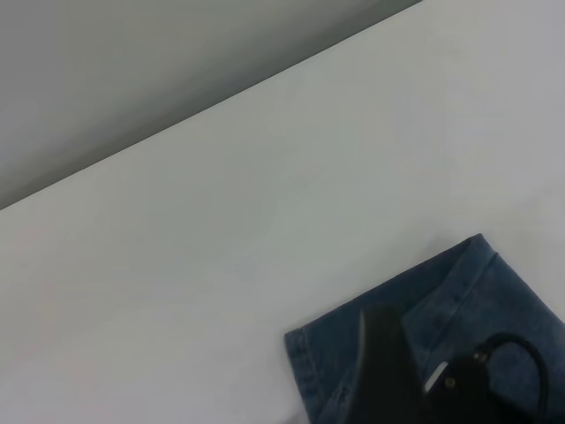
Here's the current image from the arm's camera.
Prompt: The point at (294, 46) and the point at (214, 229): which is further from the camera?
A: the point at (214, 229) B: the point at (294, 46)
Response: B: the point at (294, 46)

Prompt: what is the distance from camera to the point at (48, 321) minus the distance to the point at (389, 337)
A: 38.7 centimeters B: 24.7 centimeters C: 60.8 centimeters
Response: A: 38.7 centimeters

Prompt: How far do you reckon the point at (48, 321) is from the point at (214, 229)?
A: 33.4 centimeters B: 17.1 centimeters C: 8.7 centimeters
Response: B: 17.1 centimeters

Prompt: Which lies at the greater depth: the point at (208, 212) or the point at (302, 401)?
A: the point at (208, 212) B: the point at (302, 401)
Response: A: the point at (208, 212)

